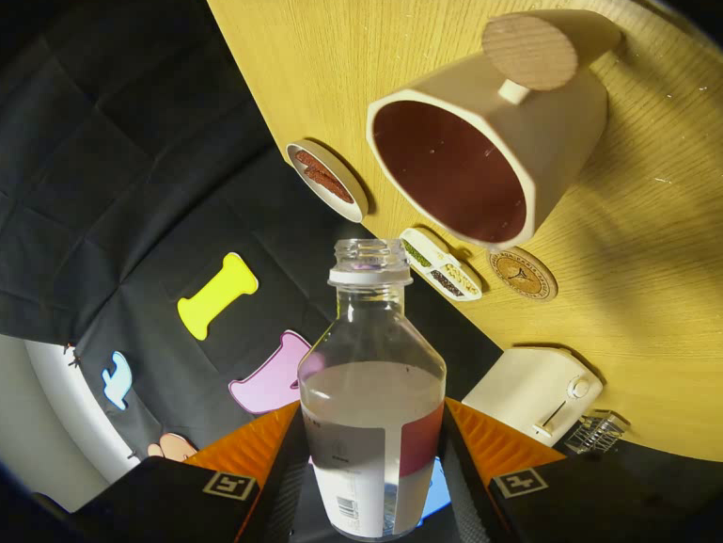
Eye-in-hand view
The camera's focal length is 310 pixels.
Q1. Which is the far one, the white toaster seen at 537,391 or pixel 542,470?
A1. the white toaster seen at 537,391

